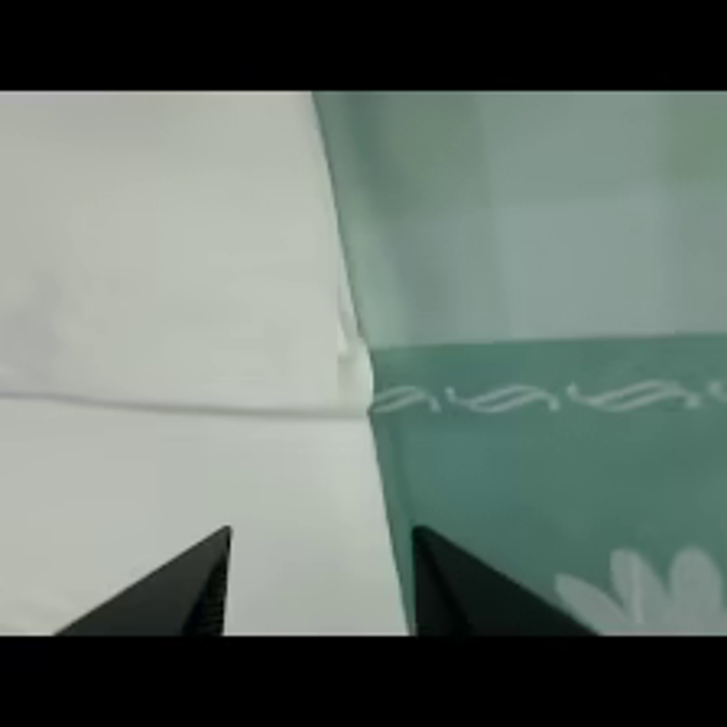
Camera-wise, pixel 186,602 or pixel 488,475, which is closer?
pixel 186,602
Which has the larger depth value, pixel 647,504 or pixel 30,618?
pixel 30,618
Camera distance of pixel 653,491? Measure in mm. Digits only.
216
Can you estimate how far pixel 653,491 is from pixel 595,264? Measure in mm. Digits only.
72
